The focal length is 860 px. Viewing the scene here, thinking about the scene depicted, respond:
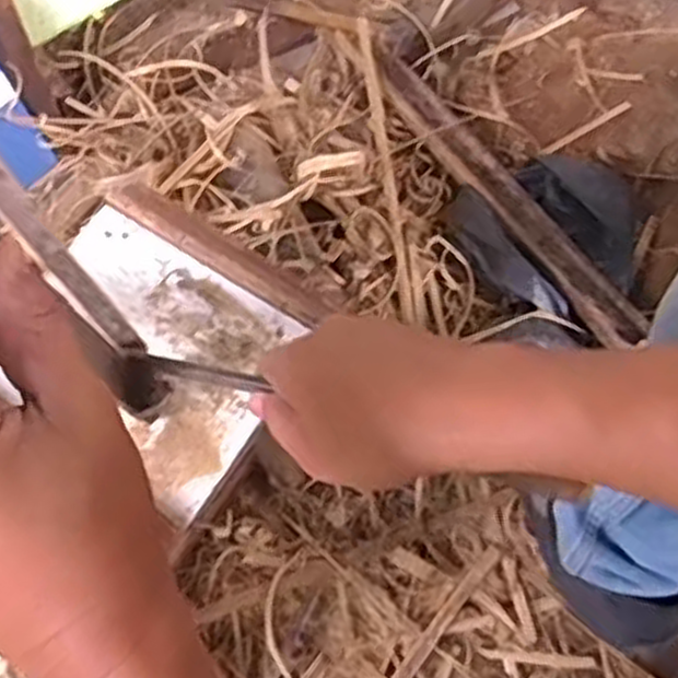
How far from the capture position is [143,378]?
1.526ft

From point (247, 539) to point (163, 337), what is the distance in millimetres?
278

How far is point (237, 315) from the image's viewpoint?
547 mm

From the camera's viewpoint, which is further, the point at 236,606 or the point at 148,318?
the point at 236,606

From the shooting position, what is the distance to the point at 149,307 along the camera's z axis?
54.9cm

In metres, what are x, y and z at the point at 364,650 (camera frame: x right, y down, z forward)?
(0.019, 0.256, 0.776)

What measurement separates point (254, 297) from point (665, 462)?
0.281 metres

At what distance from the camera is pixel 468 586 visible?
0.793 meters

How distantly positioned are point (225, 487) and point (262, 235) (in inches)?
9.23

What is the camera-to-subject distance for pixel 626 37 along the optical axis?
997mm

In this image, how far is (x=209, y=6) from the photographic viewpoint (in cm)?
97.7

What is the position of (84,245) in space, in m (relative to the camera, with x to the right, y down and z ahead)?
(-0.171, -0.063, 0.563)

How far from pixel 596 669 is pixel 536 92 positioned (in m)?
0.579

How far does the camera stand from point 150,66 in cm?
89.7

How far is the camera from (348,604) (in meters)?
0.784

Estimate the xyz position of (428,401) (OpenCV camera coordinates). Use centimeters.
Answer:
(3.6, 2.4, 36.5)

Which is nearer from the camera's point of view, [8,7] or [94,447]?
[94,447]

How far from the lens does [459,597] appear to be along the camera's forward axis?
79.0cm

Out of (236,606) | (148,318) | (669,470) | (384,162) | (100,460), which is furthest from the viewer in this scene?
(384,162)

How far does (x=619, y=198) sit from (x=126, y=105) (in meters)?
0.528

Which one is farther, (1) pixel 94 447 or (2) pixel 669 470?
(2) pixel 669 470

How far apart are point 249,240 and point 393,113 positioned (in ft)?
0.760

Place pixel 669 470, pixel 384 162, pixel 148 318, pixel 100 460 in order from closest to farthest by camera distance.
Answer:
1. pixel 100 460
2. pixel 669 470
3. pixel 148 318
4. pixel 384 162
